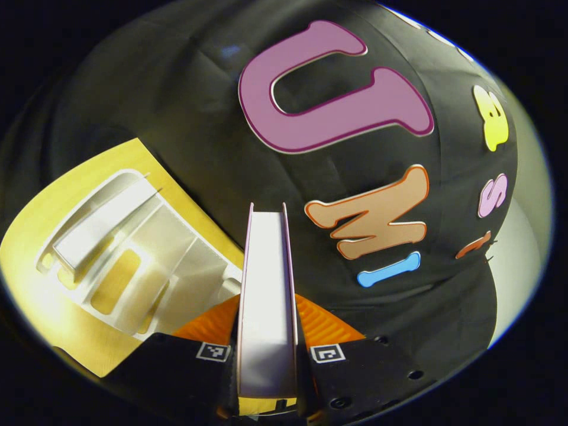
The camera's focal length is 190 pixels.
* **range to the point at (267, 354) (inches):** 3.0
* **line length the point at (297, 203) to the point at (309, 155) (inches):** 5.3
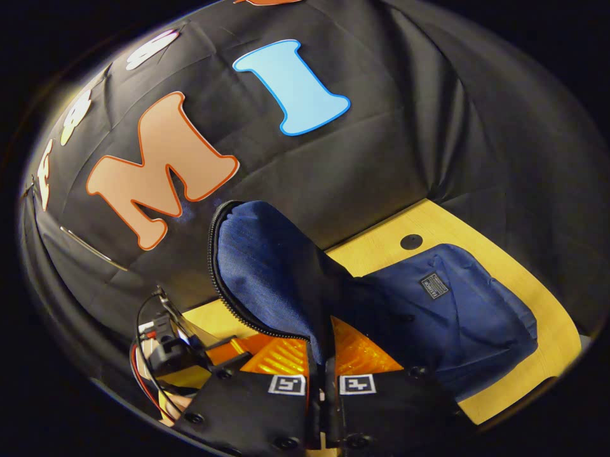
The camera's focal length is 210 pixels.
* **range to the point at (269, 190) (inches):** 16.7
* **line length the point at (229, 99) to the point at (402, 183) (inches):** 17.9
